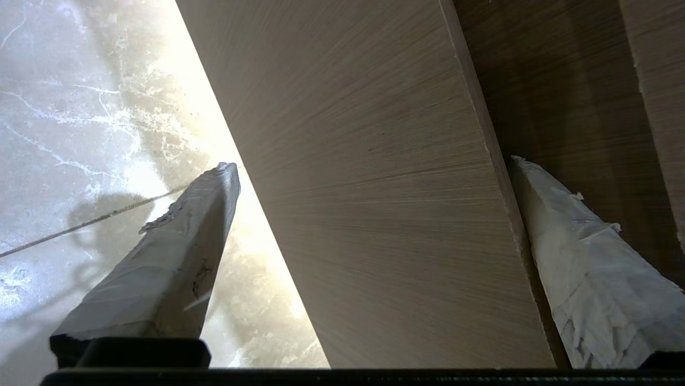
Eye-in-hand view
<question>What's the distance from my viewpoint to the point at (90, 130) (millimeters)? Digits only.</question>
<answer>411</answer>
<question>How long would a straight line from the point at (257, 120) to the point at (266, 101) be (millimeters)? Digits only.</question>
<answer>25</answer>
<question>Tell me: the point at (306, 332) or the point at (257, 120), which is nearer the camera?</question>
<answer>point at (257, 120)</answer>
